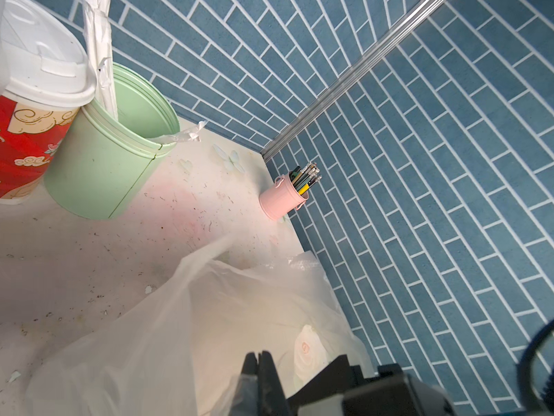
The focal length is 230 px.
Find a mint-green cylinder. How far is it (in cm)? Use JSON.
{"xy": [107, 158], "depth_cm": 25.2}
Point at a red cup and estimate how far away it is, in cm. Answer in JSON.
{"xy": [8, 136], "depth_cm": 18.9}
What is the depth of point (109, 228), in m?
0.330
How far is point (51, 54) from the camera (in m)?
0.176
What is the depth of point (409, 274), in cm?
64.7
